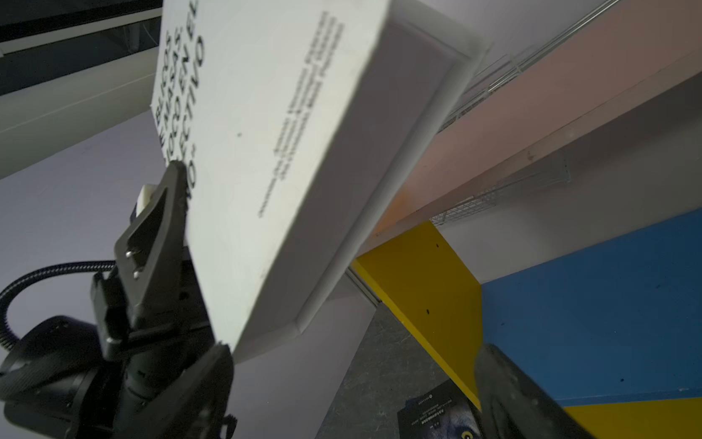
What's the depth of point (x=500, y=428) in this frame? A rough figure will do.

Relative to the camera, point (x=500, y=428) sits at a depth of 8 centimeters.

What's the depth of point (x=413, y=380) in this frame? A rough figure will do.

Relative to the camera, point (x=413, y=380) sits at a depth of 69 centimeters.

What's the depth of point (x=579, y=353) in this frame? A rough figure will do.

Relative to the camera, point (x=579, y=353) sits at a depth of 34 centimeters.

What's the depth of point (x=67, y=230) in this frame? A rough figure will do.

Relative to the camera, point (x=67, y=230) sits at a depth of 65 centimeters.

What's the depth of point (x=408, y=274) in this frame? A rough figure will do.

Relative to the camera, point (x=408, y=274) sits at a depth of 38 centimeters.

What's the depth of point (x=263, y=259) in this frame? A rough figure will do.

Relative to the camera, point (x=263, y=259) sits at a depth of 10 centimeters.

